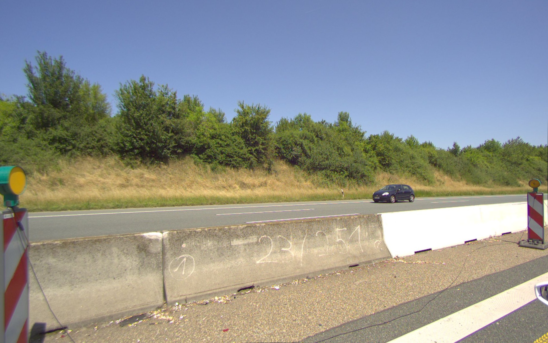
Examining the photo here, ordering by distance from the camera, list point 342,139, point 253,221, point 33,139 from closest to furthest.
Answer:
point 253,221
point 33,139
point 342,139

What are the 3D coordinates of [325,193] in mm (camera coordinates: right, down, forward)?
(4741, 1861, 26855)

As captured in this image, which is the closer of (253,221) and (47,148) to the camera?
(253,221)

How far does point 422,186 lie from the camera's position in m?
36.6

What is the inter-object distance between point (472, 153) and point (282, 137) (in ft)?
156

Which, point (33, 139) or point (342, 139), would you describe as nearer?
point (33, 139)

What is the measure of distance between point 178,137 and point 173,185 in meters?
6.70

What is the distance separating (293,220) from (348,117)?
44.0 metres

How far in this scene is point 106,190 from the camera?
59.5 ft

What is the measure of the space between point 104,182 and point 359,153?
98.8 ft

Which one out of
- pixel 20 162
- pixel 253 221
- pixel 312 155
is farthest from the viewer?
pixel 312 155

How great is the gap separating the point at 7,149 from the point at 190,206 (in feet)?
44.6

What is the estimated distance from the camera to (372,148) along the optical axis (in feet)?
136

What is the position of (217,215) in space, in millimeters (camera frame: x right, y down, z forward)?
(-2564, 1757, 12230)

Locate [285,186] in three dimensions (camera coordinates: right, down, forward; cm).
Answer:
(95, 125, 2931)

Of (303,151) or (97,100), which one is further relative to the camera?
(303,151)

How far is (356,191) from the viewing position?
29.4 metres

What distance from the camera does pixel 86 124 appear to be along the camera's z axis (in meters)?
27.1

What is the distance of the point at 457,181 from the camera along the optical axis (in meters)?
47.8

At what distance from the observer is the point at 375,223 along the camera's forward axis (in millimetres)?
5315

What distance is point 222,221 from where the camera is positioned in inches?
409

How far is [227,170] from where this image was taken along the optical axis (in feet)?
92.5

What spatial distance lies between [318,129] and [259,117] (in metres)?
8.32
